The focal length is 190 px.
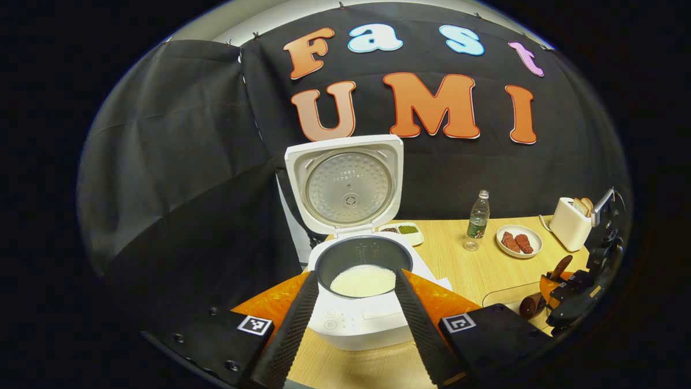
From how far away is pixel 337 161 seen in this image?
364 millimetres

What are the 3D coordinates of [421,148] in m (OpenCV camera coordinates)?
(0.292, -0.205, 0.654)

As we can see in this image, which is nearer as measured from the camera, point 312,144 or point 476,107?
point 312,144

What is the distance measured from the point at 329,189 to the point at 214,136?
0.606 meters

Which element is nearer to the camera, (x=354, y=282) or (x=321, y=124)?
(x=354, y=282)

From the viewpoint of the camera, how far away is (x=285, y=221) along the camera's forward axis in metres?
1.111

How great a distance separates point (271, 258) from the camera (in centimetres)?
96.4

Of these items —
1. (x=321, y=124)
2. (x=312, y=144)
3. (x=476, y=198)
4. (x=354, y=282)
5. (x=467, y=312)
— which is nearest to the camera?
(x=467, y=312)

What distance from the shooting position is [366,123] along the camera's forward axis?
2.303ft

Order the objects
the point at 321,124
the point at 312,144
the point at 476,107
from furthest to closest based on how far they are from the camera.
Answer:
1. the point at 321,124
2. the point at 476,107
3. the point at 312,144

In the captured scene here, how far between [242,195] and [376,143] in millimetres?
672

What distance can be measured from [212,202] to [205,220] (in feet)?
0.281

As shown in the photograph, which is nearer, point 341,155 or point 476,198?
point 341,155

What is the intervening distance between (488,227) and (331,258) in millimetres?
622

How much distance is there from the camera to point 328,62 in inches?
24.82

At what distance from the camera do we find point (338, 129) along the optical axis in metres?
0.772

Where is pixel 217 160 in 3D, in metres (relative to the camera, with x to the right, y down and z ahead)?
(-0.514, -0.160, 0.608)

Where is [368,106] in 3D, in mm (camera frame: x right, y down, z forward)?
(88, -404, 665)

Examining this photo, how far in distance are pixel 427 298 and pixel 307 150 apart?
322mm

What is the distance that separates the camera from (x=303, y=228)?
1.119m

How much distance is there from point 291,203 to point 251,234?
0.340 meters

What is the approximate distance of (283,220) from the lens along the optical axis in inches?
43.14

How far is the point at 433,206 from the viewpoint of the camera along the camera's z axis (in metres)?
0.725
